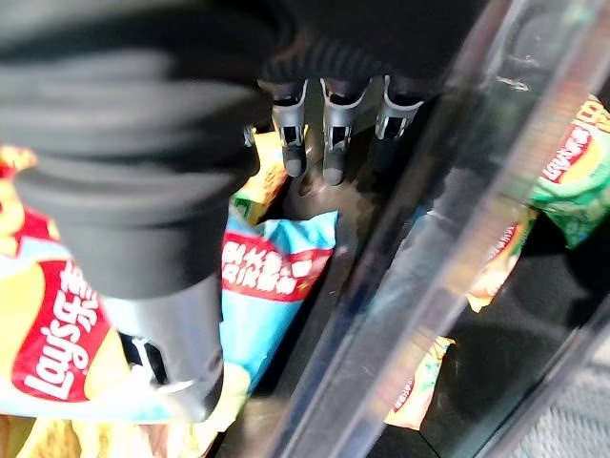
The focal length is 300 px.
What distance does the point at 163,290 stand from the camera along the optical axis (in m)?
0.065

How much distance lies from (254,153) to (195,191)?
0.016 meters

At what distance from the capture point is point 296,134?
0.153m

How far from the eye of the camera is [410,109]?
0.114 metres

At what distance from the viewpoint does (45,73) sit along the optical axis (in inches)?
1.54

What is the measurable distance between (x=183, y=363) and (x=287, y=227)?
4.58 inches

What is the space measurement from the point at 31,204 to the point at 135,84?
0.030 m

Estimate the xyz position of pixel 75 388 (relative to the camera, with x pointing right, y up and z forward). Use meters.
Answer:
(-0.109, -0.074, 0.153)

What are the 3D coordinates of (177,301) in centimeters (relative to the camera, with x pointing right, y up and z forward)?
(-2.5, -1.3, 6.8)

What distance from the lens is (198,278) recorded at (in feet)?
0.223

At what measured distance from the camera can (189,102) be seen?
0.145ft

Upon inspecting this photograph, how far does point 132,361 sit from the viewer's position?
0.247 feet

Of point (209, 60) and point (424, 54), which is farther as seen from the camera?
point (424, 54)

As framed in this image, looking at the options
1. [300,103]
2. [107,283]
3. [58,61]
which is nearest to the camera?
[58,61]

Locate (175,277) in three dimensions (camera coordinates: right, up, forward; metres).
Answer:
(-0.024, -0.007, 0.064)

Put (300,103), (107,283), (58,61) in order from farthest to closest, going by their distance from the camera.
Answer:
(300,103) > (107,283) > (58,61)

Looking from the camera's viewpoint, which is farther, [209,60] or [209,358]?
[209,358]

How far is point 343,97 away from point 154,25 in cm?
10.1

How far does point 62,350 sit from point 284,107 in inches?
6.40

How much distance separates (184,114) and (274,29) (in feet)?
0.072

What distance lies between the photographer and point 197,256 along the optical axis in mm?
64

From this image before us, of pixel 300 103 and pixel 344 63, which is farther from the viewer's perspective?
pixel 300 103

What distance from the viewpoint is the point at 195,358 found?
0.079m
